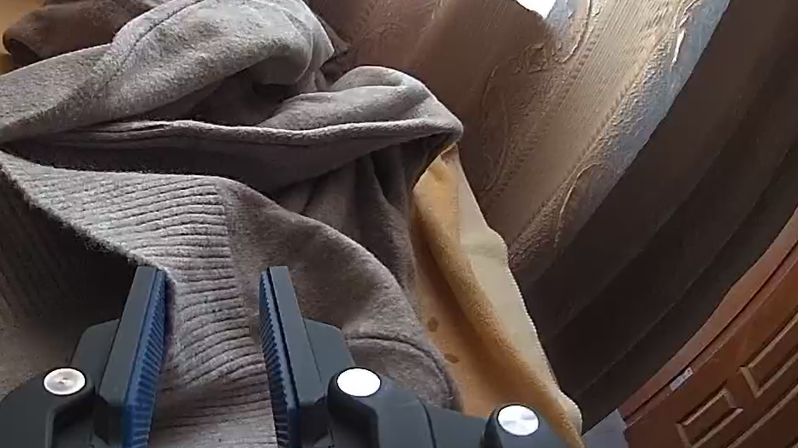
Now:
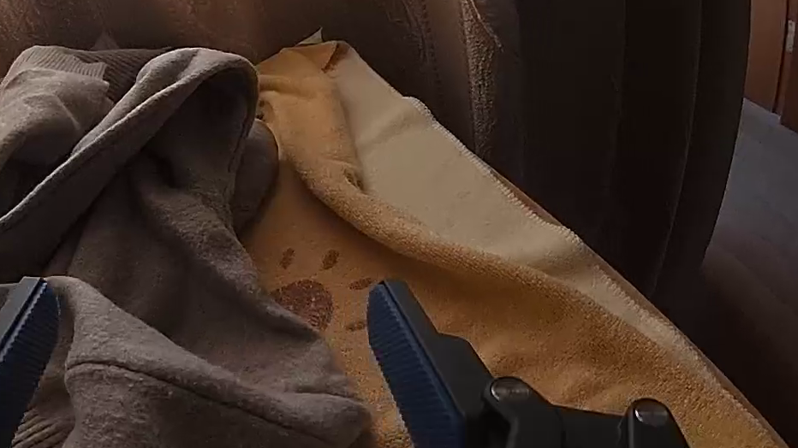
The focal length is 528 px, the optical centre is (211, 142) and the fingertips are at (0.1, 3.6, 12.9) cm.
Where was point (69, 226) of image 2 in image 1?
[317, 175]
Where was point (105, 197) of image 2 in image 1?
[344, 169]
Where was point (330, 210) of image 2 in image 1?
[447, 286]
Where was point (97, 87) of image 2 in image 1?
[327, 48]
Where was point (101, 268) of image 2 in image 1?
[335, 232]
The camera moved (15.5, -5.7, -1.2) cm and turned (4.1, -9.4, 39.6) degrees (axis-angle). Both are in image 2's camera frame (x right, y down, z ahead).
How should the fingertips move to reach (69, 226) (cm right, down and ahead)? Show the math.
In image 1: (317, 175)
Lens distortion: small
Corrected for the turn = (317, 175) rotated by (-4.1, 9.4, -39.6) degrees = (414, 104)
Disparity in x = 414 − 69 = 345 px
Pixels from centre = 414 − 211 = 203 px
Depth = (focal length × move right − pixels from centre × move ahead) / disparity = (528 × 15.5 − 203 × (-1.2)) / 345 = (8184 − (-243.6)) / 345 = 8427.6 / 345 = 24.4 cm
Right of the camera ≈ -6.8 cm
Down from the camera ≈ 4.0 cm
Offset = (right, down, depth) − fingertips = (-6.8, 4.0, 24.4) − (0.1, 3.6, 12.9) = (-6.9, 0.4, 11.5) cm
If I closed now, would that point be between the fingertips? no
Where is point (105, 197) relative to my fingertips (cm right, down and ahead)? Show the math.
In image 1: (344, 169)
Lens distortion: small
Corrected for the turn = (344, 169) rotated by (-4.1, 9.4, -39.6) degrees = (433, 80)
Disparity in x = 433 − 105 = 328 px
Pixels from centre = 433 − 211 = 222 px
Depth = (focal length × move right − pixels from centre × move ahead) / disparity = (528 × 15.5 − 222 × (-1.2)) / 328 = (8184 − (-266.4)) / 328 = 8450.4 / 328 = 25.8 cm
Right of the camera ≈ -5.3 cm
Down from the camera ≈ 2.8 cm
Offset = (right, down, depth) − fingertips = (-5.3, 2.8, 25.8) − (0.1, 3.6, 12.9) = (-5.4, -0.8, 12.9) cm
If I closed now, would that point be between the fingertips? no
